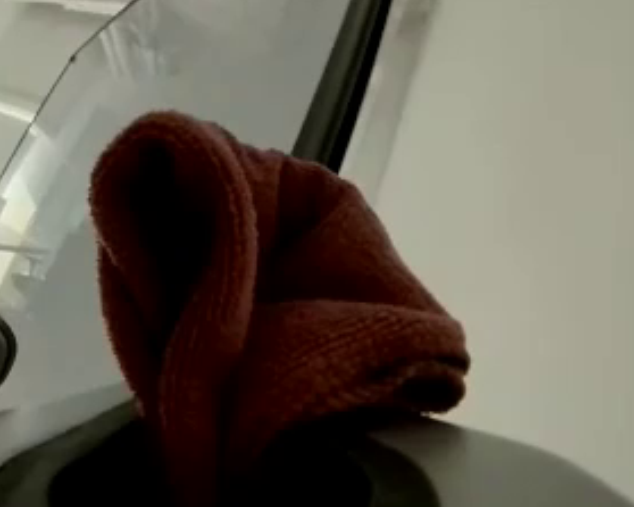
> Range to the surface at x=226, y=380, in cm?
7.3 cm from the camera.
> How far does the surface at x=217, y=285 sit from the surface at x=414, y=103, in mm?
Close to 2230 mm.
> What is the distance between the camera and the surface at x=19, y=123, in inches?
I'd say 80.7 in.
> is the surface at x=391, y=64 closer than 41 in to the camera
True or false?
False.
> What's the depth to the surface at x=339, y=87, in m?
Its depth is about 0.152 m.
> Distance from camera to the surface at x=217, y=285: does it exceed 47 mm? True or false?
True.
